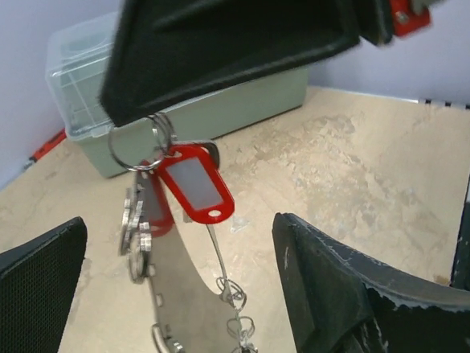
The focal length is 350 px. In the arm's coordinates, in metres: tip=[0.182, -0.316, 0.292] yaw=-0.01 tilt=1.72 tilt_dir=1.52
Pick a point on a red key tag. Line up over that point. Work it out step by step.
Red key tag: at (186, 171)
Going straight down, the gripper lands at: (184, 219)
Error right in the image ~ 0.008 m
Error up in the image ~ 0.002 m
Image right, in the arm's axes = (cos(yaw), sin(yaw)) = (cos(-0.01), sin(-0.01)) = (1.000, -0.010)
Image up, in the arm's axes = (-sin(yaw), cos(yaw)) = (0.010, 1.000)
Move = error right * image right + error up * image up = 0.008 * (1.000, -0.010) + 0.002 * (0.010, 1.000) = (0.008, 0.002) m
New position = tip + move = (0.182, -0.316) + (0.008, 0.002) = (0.190, -0.314) m
Length of the move = sqrt(0.008**2 + 0.002**2) = 0.008 m
Lined up to begin with (within 0.02 m)? 0.008 < 0.02, so yes
